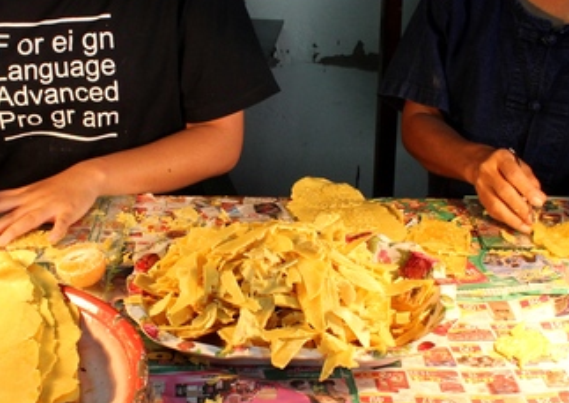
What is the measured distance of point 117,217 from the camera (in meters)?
1.92

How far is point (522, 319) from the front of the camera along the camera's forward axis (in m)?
1.61

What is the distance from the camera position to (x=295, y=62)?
3.61 metres

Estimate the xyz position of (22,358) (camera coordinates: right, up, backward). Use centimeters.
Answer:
(-33, -20, -133)

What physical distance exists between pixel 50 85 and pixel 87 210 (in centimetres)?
43

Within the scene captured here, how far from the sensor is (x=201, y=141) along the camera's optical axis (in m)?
2.24

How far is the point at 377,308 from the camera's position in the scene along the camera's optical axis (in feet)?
5.04

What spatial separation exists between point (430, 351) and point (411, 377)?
0.08 metres

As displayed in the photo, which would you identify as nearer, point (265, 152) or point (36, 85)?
point (36, 85)

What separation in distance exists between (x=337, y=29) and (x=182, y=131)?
1.39 m

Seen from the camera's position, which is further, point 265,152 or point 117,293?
point 265,152

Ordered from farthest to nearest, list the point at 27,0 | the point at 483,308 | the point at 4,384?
the point at 27,0, the point at 483,308, the point at 4,384

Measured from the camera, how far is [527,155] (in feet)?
7.72

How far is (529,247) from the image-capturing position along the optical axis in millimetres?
1859

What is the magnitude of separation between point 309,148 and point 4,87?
1649mm

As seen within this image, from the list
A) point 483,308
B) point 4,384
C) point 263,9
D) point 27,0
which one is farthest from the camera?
point 263,9

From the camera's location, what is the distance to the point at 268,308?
148cm

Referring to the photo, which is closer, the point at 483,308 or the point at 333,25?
the point at 483,308

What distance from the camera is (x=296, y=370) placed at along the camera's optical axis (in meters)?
1.47

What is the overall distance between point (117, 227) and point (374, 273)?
52 cm

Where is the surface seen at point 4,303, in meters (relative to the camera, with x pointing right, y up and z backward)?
(-0.37, -0.14, -1.42)

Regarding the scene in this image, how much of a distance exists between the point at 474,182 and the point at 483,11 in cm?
49

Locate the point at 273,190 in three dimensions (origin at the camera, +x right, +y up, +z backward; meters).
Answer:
(-0.04, 0.04, -3.76)
